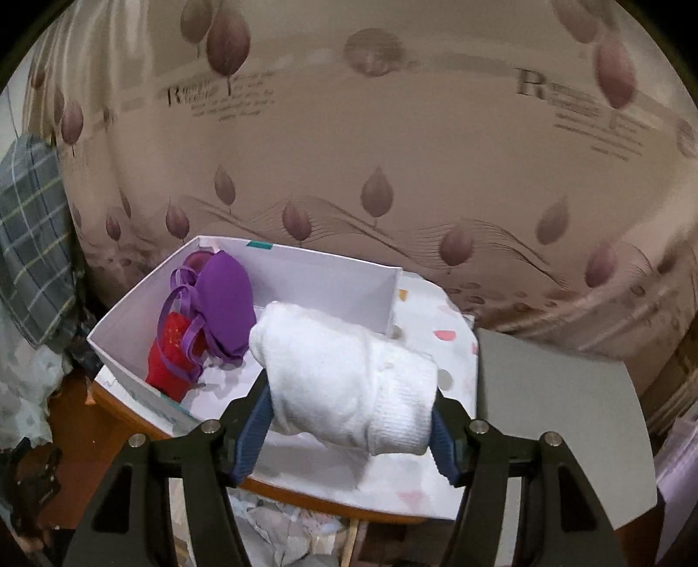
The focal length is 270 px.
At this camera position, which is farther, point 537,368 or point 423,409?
point 537,368

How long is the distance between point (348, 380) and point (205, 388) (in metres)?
0.27

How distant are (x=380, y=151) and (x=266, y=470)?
43.1 cm

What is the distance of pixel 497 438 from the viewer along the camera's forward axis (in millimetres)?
64

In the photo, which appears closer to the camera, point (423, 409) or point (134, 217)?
point (423, 409)

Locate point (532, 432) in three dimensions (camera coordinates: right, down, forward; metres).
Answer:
(0.272, 0.191, 0.284)

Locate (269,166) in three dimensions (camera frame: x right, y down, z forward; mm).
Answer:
(-130, -233, 413)

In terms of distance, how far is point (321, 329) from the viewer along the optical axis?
10.8 centimetres

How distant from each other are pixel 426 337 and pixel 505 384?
156 millimetres

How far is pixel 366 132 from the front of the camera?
336 millimetres

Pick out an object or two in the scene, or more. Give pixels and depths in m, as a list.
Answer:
- grey slab (558,415): 0.300 m
- open white box (331,279): 0.341 m
- white rolled garment (349,379): 0.096 m
- red garment (172,353): 0.241 m
- purple bra (226,305): 0.295 m

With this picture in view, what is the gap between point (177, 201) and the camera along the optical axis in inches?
18.91

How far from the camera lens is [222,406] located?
0.890 ft

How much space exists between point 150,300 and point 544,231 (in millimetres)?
575

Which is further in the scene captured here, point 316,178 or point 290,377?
point 316,178

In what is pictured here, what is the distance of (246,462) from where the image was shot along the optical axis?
0.07 m

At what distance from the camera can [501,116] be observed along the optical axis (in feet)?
0.82

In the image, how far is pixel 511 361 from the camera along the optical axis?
390mm
